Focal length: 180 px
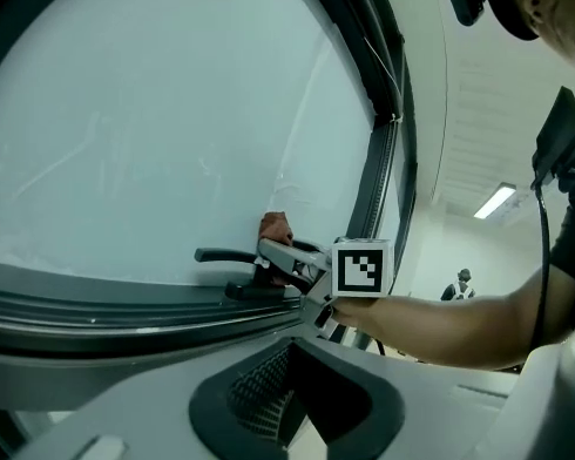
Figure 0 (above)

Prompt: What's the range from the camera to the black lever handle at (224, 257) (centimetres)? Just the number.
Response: 20.6

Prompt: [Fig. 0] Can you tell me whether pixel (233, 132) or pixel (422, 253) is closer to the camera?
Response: pixel (233, 132)

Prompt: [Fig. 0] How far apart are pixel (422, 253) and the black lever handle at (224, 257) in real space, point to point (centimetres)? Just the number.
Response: 352.0

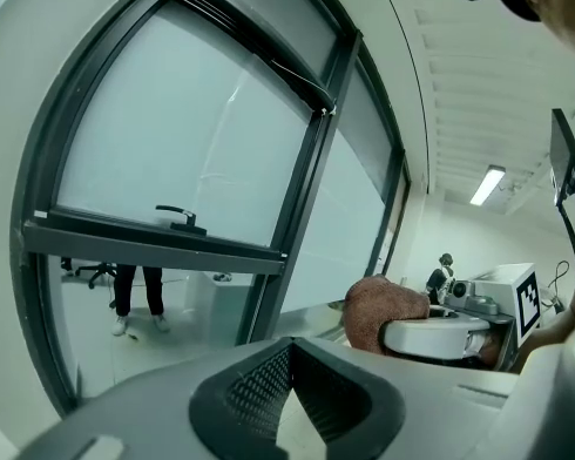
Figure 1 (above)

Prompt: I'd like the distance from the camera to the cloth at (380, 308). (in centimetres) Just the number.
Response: 13.7

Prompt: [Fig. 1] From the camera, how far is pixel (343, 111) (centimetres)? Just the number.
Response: 107.6

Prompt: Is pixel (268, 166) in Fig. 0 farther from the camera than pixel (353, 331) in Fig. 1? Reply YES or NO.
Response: YES

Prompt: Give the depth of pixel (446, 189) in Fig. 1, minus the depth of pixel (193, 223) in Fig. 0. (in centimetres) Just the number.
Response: 255.3

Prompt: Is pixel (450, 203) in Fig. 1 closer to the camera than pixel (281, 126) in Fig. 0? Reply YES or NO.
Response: NO

